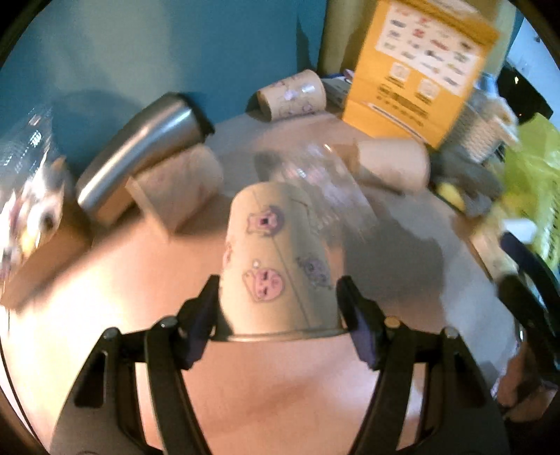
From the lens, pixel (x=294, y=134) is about 290 mm away.
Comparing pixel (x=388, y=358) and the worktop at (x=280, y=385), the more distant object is the worktop at (x=280, y=385).
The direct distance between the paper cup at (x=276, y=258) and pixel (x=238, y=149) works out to 220 mm.
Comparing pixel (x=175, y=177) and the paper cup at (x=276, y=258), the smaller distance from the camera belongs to the paper cup at (x=276, y=258).
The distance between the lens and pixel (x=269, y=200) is 111 mm.
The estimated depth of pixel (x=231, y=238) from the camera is 108 mm.
